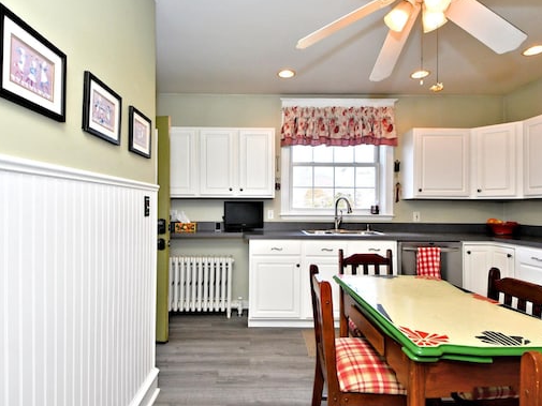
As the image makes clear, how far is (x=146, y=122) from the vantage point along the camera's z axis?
204cm

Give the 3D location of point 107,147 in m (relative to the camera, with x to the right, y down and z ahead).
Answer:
(-0.76, -0.26, 1.54)

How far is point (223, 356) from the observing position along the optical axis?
2.65m

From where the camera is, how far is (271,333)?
3144 millimetres

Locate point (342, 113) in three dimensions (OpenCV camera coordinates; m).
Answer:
(0.84, -1.06, 3.85)

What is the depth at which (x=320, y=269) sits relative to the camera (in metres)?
3.30

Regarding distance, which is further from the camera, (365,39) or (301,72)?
(301,72)

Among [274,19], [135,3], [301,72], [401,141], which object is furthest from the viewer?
[401,141]

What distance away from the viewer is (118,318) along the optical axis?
5.26 feet

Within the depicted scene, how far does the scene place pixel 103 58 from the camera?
149cm

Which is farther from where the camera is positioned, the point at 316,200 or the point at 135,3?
the point at 316,200

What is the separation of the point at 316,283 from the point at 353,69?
97.5 inches

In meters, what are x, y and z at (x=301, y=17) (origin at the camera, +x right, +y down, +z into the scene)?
(0.22, -1.34, 2.37)

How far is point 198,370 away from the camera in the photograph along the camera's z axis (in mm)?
2421

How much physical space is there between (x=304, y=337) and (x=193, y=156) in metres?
2.23

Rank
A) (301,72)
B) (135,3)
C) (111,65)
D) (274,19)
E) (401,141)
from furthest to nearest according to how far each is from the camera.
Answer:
(401,141), (301,72), (274,19), (135,3), (111,65)

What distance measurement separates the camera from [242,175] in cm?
368

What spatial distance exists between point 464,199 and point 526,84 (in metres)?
1.41

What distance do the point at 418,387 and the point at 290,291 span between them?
2291 millimetres

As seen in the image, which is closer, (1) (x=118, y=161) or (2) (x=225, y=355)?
(1) (x=118, y=161)

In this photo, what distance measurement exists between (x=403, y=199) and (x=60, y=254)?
3692 mm

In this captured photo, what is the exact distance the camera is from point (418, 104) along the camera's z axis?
3.99 metres

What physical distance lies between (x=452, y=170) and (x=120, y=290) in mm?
3532
